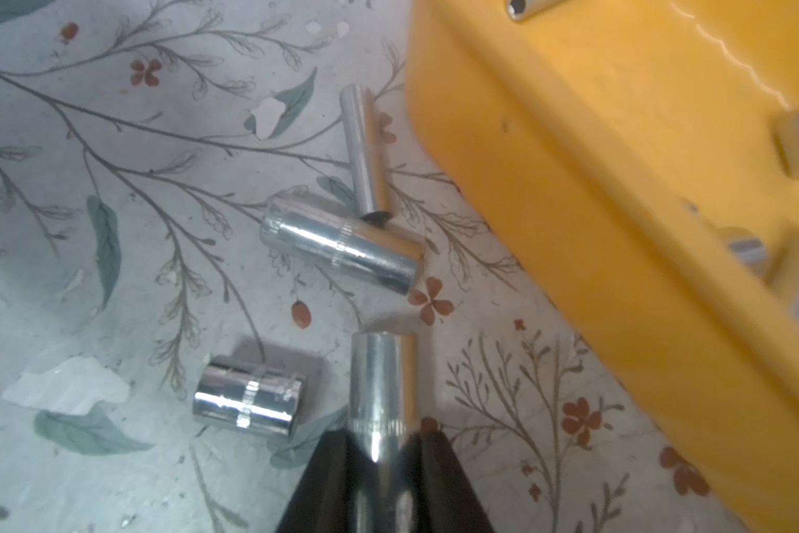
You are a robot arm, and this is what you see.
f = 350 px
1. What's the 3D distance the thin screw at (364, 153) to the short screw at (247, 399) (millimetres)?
Approximately 79 mm.
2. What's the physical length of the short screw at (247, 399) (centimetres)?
I make the short screw at (247, 399) about 2.7 cm.
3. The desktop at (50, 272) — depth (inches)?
Depth: 4.3 in.
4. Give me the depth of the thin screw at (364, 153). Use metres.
Around 0.120 m.
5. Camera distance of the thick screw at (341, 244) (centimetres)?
10.4 cm.
